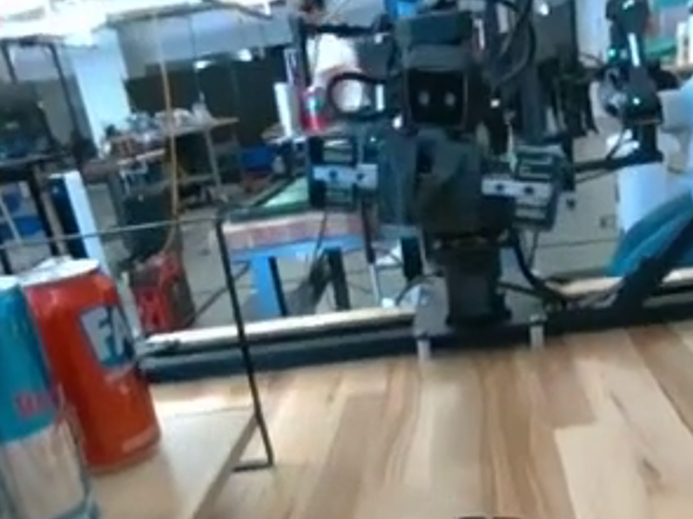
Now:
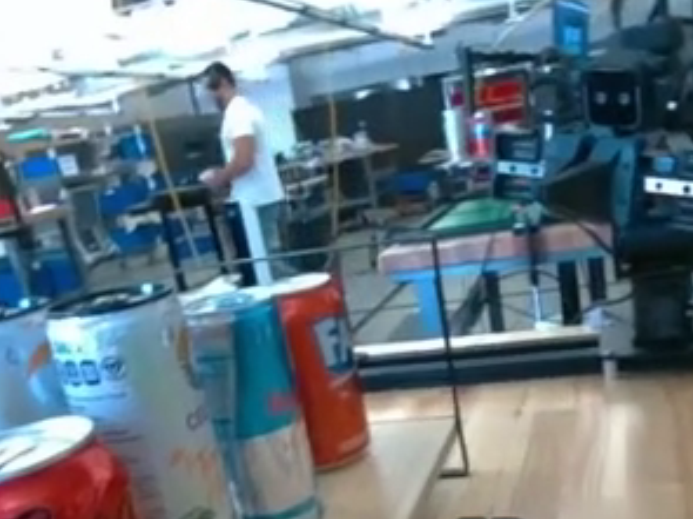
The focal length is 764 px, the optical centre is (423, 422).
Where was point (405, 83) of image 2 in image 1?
[246, 54]
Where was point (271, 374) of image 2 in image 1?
[21, 373]
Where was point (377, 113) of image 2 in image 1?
[217, 85]
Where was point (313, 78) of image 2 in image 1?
[145, 46]
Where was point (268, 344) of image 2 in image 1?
[16, 339]
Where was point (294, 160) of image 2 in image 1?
[128, 133]
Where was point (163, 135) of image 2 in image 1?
out of view
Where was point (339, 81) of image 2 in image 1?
[173, 49]
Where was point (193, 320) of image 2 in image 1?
out of view
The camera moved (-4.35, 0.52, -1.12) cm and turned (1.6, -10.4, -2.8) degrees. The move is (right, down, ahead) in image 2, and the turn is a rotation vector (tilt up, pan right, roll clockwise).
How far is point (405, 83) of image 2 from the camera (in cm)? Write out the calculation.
Same point in image 1: (246, 54)
Lens distortion: small
Corrected for the turn = (246, 54) rotated by (-1.6, 10.4, 2.8) degrees = (406, 83)
Shift in x = 406 - 405 = 1 px, too small to triangulate
Estimated depth ≈ 403.2 cm
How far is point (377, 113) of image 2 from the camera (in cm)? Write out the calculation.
Same point in image 1: (217, 85)
Lens distortion: small
Corrected for the turn = (217, 85) rotated by (-1.6, 10.4, 2.8) degrees = (377, 114)
Shift in y = 114 - 113 = 1 px, too small to triangulate
Estimated depth ≈ 410.2 cm
